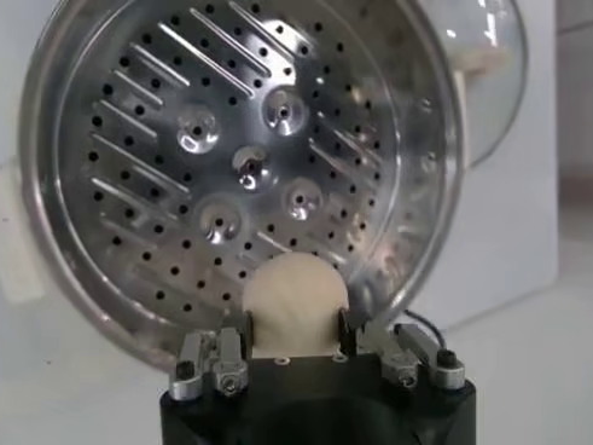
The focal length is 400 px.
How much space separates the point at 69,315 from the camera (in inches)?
16.64

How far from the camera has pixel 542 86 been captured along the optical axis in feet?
1.966

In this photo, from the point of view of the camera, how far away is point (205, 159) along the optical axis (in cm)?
30.5

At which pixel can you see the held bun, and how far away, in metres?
(295,300), 0.214 metres

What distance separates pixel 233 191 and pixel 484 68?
36.1 cm

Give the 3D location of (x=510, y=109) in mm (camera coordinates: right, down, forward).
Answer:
(301, -159, 578)

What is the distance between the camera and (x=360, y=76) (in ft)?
1.085

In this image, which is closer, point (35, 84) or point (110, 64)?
point (35, 84)

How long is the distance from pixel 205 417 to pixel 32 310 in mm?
375

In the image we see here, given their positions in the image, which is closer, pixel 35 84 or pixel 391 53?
pixel 35 84

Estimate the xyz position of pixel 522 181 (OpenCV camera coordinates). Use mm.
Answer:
(334, -60, 607)

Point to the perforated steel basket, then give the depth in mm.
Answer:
(250,145), 313 mm

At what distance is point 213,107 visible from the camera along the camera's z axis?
299 mm

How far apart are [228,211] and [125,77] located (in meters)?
0.121

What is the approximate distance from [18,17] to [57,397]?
1.292 ft

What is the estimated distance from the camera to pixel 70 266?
0.740ft

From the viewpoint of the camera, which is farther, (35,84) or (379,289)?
(379,289)

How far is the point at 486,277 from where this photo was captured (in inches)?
23.67

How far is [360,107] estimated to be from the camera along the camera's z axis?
13.27 inches
